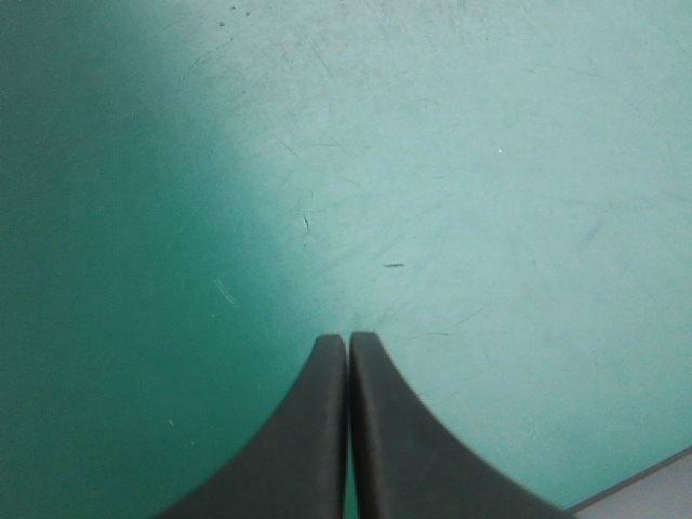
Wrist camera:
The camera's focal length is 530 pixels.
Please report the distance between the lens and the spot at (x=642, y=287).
Looks like 25.5 centimeters.
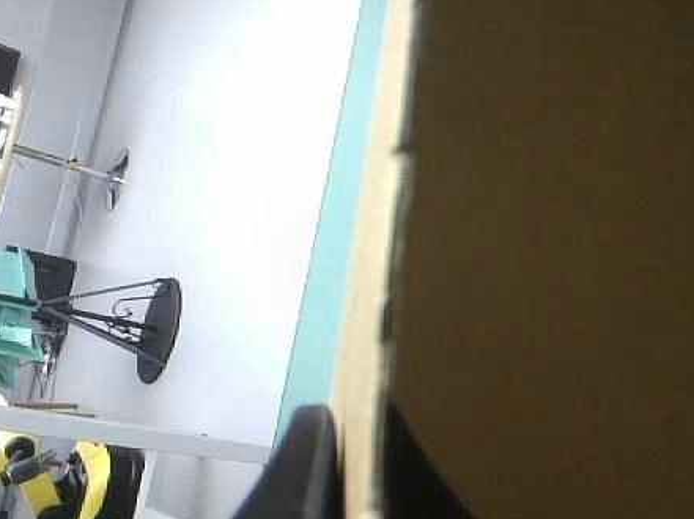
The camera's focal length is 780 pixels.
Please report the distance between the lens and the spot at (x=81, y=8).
Looks like 427.0 centimeters.
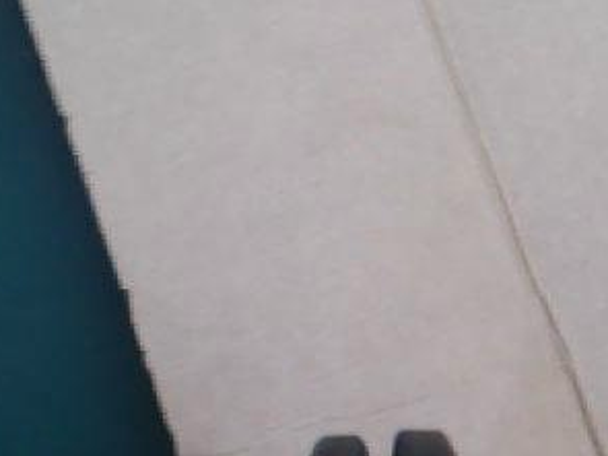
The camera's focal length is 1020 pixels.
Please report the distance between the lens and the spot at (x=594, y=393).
Looks like 26.1 centimeters.
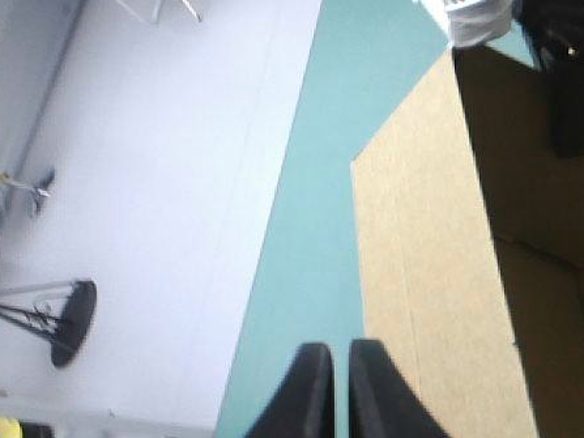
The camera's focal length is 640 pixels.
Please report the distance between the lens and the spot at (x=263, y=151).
Looks like 234.2 centimeters.
